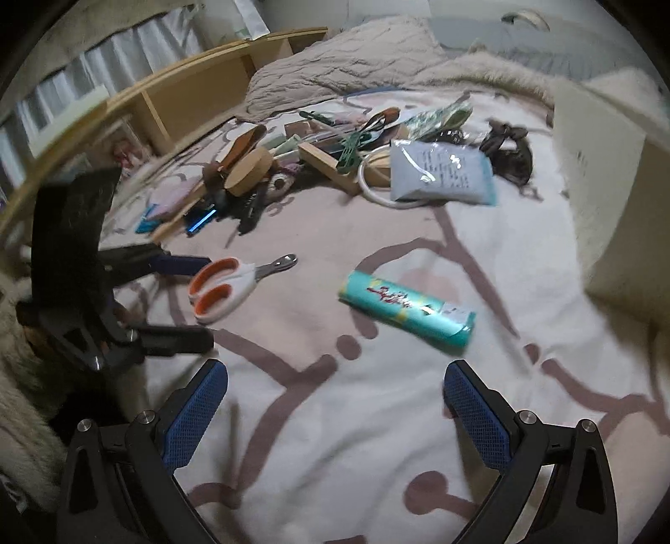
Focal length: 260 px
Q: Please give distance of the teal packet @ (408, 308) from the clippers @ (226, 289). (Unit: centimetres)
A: ~13.3 centimetres
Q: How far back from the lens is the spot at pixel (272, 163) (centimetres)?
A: That's 26.7 centimetres.
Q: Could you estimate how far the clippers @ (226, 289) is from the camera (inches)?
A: Roughly 7.3 inches from the viewpoint.
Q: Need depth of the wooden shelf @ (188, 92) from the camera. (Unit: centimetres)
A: It's 69.8 centimetres away.
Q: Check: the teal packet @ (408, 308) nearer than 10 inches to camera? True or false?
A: True.
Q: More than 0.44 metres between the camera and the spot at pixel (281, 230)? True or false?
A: False.
